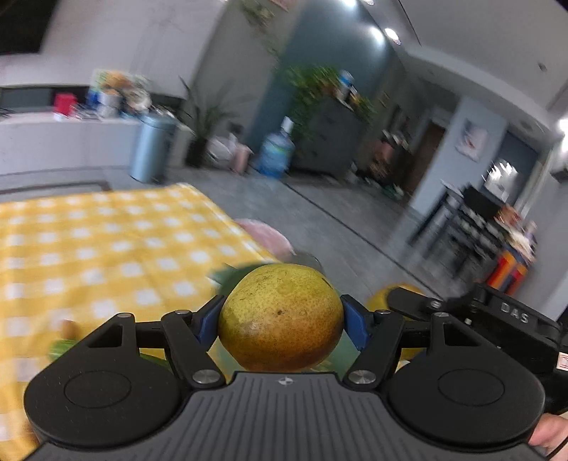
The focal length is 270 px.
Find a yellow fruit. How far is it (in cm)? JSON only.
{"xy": [280, 321], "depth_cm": 10.7}
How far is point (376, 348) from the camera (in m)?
0.073
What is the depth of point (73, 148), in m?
1.086
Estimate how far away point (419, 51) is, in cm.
279.2
